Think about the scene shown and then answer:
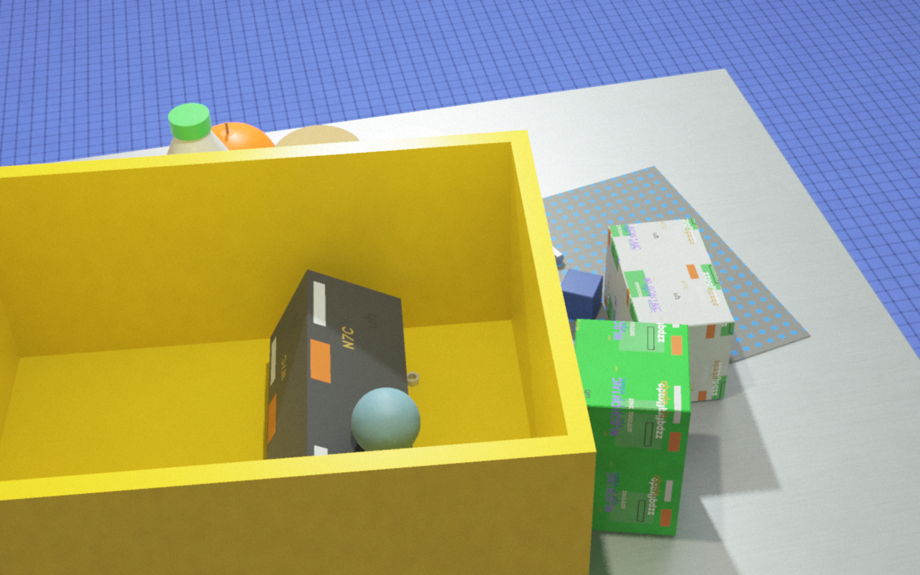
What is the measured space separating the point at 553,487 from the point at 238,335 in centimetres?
37.4

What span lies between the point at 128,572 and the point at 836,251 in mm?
629

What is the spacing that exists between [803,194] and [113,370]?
0.588 meters

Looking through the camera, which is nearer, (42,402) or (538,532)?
(538,532)

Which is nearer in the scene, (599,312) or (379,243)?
(379,243)

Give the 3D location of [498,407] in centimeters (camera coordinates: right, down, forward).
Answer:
(2.8, 8.6, 97.2)

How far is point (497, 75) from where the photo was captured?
2.604 metres

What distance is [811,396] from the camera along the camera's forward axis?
0.978 meters

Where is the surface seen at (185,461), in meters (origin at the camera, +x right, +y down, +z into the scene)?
(-0.191, 0.121, 0.941)

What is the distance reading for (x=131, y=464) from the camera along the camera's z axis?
0.940m

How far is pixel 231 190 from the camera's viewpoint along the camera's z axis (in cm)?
93.9

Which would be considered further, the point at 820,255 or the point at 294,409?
the point at 820,255

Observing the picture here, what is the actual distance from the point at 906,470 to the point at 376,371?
36.7 cm

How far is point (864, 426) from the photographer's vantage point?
95.4 centimetres

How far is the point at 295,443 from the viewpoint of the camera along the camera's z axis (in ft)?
2.773

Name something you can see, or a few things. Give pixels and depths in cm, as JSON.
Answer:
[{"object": "ball", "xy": [385, 420], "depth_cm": 81.4}, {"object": "box", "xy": [636, 420], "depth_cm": 81.8}]

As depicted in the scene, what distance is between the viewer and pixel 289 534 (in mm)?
740

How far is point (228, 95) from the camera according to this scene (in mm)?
2574
